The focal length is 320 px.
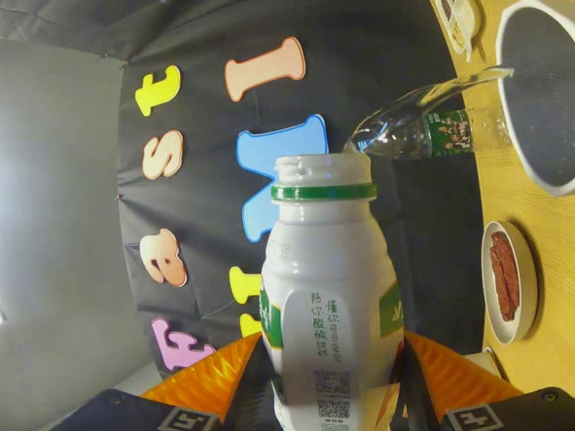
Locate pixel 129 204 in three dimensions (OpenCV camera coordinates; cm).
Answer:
(-65.5, -4.6, 120.7)

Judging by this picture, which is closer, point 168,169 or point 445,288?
point 445,288

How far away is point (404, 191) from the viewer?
0.739 m

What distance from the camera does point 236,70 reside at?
913 mm

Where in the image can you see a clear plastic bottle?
(430,124)

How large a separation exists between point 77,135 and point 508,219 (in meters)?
1.809

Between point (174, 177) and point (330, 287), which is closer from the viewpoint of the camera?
point (330, 287)

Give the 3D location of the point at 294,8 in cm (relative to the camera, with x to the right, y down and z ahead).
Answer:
(-0.9, -72.3, 78.2)

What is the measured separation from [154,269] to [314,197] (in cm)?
122.7

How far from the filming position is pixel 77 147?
4.503 feet

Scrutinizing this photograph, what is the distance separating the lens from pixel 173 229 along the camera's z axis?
1.093 m

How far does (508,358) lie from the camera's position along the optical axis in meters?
0.356

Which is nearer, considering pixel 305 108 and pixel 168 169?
pixel 305 108

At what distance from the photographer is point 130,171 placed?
1189 mm

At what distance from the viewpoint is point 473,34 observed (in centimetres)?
32.8

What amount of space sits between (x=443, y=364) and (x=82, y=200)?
175.3cm

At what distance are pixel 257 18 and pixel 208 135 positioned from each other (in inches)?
18.51

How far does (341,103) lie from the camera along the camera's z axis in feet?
2.609
